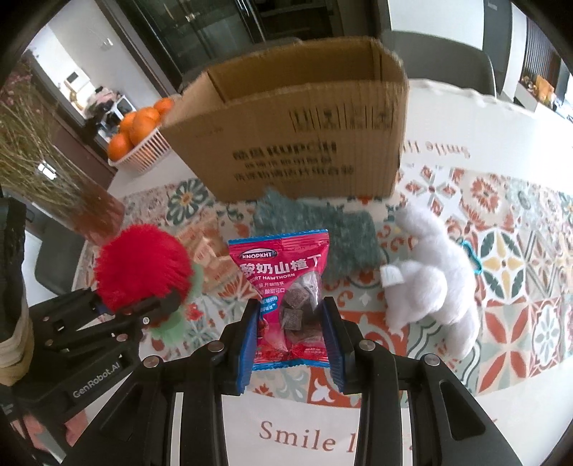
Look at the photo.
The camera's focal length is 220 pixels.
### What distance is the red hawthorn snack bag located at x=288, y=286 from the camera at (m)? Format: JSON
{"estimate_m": 0.106}

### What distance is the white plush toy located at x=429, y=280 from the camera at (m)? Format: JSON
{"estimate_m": 0.136}

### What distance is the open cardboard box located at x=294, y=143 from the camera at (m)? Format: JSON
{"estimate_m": 0.181}

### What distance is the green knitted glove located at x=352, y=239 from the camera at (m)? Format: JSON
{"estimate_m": 0.206}

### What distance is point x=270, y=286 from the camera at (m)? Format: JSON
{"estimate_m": 0.106}

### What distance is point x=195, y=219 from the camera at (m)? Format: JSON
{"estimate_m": 0.310}

